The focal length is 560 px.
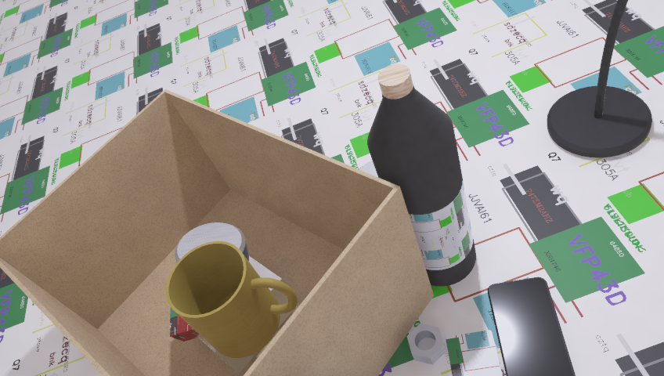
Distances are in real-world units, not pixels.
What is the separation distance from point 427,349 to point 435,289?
80 mm

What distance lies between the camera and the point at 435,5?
43.00 inches

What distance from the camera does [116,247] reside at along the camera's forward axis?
79.5cm

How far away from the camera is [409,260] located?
0.61m

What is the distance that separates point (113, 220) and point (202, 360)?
230 mm

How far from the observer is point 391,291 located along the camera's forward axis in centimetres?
60.5

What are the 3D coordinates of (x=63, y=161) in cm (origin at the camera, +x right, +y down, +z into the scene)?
(-54.2, -5.3, 112.3)

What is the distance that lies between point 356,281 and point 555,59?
1.895ft

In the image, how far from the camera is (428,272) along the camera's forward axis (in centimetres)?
68.7

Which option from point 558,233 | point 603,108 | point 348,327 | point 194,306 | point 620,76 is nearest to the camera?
point 348,327

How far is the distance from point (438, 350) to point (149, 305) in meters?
0.43

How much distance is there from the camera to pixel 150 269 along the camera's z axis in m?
0.86

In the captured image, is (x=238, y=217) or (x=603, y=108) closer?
(x=603, y=108)

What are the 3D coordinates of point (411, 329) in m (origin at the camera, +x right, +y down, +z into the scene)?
(0.097, 0.173, 0.681)

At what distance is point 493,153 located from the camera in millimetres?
817

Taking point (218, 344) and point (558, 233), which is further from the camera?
point (558, 233)

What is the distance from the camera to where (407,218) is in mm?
576
